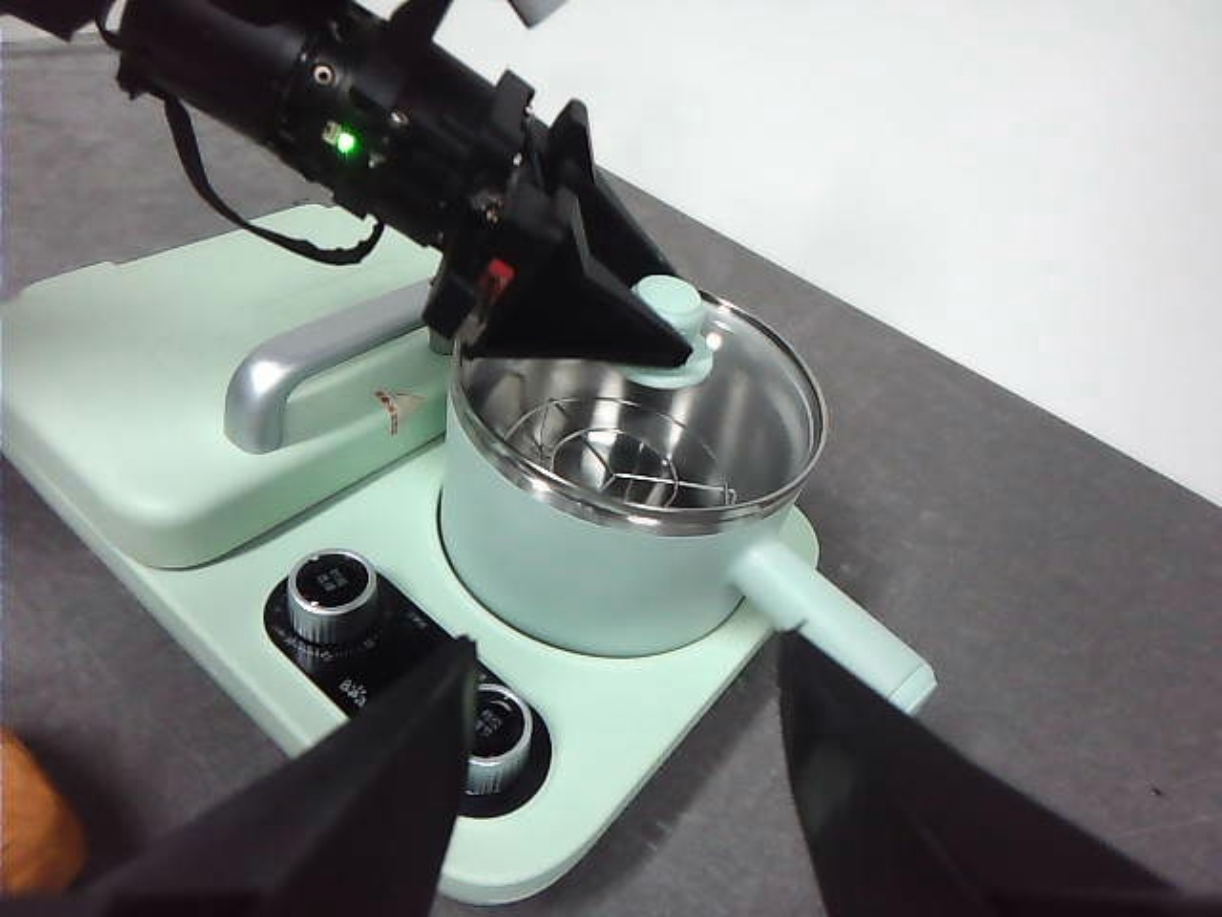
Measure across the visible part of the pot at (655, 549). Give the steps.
True size ≈ 15.9 cm
Edges: (672, 649), (732, 304)
Apparent size = √((732 − 672)² + (649 − 304)²) = 350 px
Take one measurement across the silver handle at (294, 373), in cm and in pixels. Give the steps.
True size ≈ 9.2 cm
Edges: (226, 432), (389, 293)
Apparent size = √((389 − 226)² + (432 − 293)²) = 214 px
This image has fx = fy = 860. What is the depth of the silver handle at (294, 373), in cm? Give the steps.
Depth = focal length × true size / apparent size = 860 × 9.2 / 214 = 37.0 cm
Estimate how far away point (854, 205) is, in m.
0.709
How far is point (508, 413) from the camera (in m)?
0.386
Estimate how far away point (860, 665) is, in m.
0.309
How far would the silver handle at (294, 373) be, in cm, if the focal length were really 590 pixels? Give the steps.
Depth = focal length × true size / apparent size = 590 × 9.2 / 214 = 25.4 cm
